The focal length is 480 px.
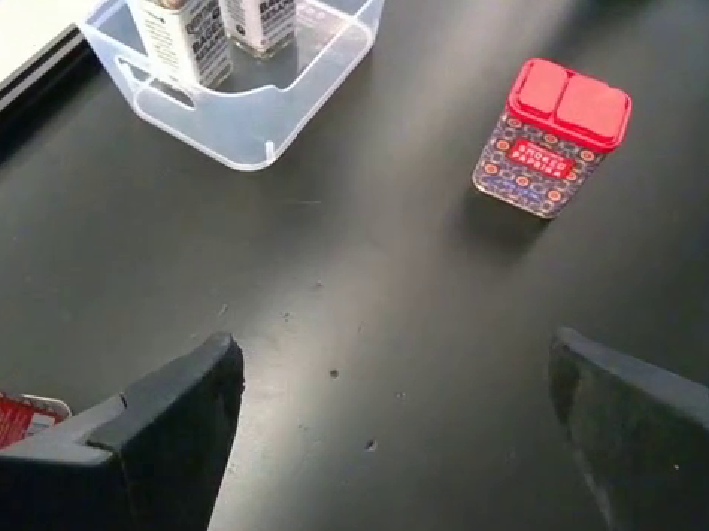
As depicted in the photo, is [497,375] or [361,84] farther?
[361,84]

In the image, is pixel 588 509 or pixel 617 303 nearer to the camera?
pixel 588 509

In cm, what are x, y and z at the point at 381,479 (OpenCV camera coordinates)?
(1.5, 12.0, 26.7)

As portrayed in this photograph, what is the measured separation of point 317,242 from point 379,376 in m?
0.100

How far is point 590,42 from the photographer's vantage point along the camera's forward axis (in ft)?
1.429

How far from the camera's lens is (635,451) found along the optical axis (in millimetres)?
77

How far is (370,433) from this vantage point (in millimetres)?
277

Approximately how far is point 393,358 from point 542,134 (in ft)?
0.527

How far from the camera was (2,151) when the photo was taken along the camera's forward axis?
0.348 meters

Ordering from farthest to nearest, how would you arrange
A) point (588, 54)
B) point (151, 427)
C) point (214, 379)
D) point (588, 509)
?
point (588, 54)
point (588, 509)
point (214, 379)
point (151, 427)

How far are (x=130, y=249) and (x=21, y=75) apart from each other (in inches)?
7.18

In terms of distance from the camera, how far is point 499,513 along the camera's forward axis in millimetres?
263

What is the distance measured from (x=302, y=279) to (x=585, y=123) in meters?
0.193

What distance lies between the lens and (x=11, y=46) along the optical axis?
388 millimetres

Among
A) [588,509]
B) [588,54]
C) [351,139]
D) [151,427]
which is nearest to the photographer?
[151,427]

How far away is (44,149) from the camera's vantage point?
0.350 m

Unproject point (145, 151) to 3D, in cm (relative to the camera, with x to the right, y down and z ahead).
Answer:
(-15.4, -8.4, 35.4)

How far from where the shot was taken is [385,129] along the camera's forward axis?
1.236 feet

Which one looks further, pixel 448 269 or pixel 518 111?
pixel 448 269

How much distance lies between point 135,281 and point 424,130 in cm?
23.7

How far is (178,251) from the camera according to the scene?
12.62 inches

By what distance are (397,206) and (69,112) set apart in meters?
0.260

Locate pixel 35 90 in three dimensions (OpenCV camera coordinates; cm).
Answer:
(-24.6, -13.5, 36.9)
